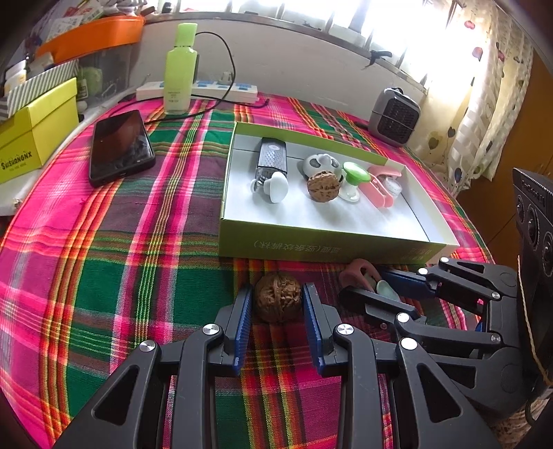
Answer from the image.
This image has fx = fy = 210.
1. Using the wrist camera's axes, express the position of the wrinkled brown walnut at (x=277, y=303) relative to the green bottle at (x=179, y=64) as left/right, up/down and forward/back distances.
right: 140 millimetres; down: 280 millimetres; back: 103 millimetres
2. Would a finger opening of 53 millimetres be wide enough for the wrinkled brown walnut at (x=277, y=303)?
yes
